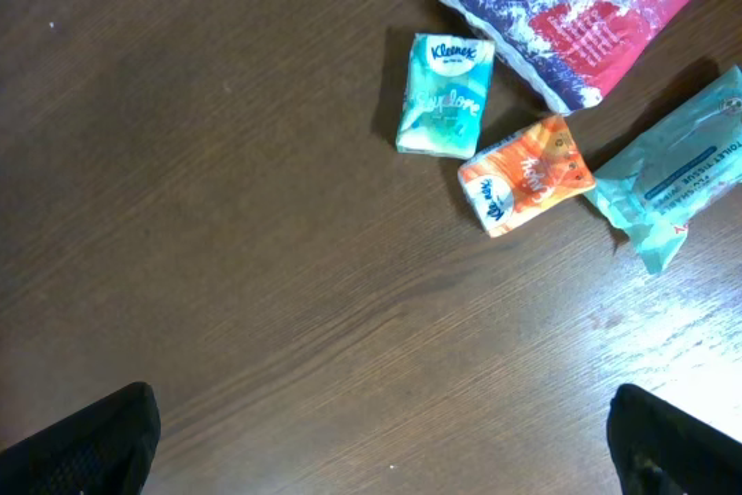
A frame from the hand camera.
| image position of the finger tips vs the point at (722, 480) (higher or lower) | Higher |
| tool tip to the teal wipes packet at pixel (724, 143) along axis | 7.9 in |
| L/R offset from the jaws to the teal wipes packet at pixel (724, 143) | 8.3 in to the right |
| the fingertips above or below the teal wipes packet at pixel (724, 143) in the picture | Below |
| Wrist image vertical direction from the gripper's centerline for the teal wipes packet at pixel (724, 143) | Up |
